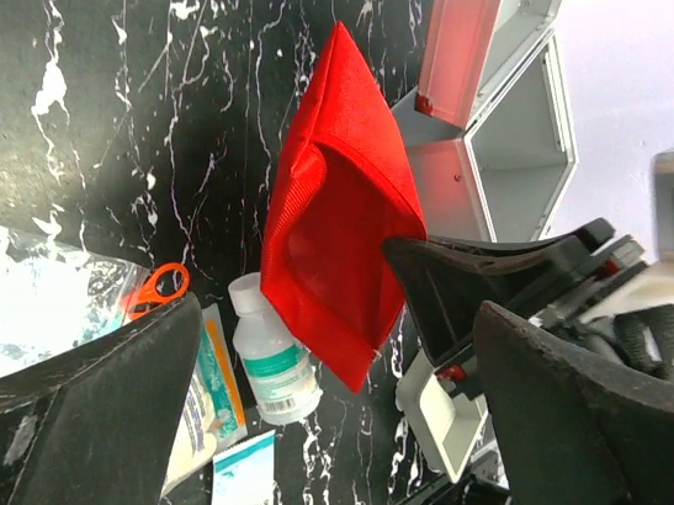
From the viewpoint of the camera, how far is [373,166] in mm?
236

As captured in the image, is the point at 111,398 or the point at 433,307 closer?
the point at 111,398

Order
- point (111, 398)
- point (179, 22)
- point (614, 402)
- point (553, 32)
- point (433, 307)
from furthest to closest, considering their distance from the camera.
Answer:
point (553, 32) → point (179, 22) → point (433, 307) → point (111, 398) → point (614, 402)

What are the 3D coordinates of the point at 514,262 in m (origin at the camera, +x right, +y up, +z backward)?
(0.079, -0.005, -0.214)

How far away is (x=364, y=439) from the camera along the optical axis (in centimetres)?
45.4

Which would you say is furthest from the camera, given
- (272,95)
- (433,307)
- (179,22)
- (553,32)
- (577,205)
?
(577,205)

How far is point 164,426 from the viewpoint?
0.389 ft

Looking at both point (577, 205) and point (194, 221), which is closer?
point (194, 221)

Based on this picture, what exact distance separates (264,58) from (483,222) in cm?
20.4

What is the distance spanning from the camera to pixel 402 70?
485mm

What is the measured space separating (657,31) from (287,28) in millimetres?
653

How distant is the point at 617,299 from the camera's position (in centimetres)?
19.5

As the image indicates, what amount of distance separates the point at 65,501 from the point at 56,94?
22.9cm

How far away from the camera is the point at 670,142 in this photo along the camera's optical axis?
70.6cm

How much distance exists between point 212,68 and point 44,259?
165 mm

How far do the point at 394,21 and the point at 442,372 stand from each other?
0.369 metres

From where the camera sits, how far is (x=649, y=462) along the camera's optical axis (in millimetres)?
62

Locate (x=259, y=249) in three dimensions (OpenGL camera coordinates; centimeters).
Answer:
(-5.6, 0.2, -35.0)

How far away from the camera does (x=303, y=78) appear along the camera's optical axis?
0.380 meters

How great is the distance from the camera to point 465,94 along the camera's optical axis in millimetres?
313

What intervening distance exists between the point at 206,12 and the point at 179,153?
0.095 meters

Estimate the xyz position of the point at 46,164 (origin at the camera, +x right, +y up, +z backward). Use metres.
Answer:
(-0.147, 0.044, -0.242)
